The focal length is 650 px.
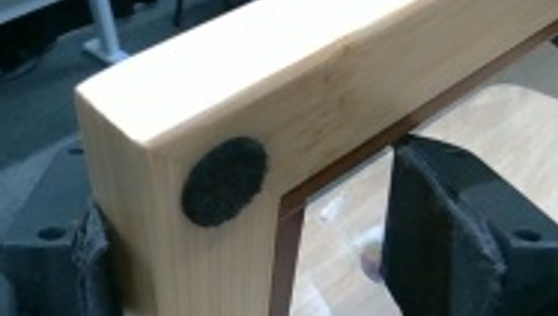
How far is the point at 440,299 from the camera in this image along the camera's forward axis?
89 millimetres

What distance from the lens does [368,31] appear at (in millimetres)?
83

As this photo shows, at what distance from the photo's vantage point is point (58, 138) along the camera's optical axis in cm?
179.2

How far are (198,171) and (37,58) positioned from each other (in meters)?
2.304

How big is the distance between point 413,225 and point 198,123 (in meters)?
0.040

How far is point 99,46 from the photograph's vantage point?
2121 mm

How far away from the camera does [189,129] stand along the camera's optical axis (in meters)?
0.069

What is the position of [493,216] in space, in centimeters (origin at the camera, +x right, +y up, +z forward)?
(2.6, -0.7, 8.3)

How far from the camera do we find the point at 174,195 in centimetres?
7.3

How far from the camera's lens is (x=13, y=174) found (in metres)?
1.665

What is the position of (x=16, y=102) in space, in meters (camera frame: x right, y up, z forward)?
(-0.820, 0.172, 1.963)

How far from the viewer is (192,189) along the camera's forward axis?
0.074 metres

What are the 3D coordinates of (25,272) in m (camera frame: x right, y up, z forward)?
(-0.030, -0.014, 0.074)

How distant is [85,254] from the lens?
0.077 meters
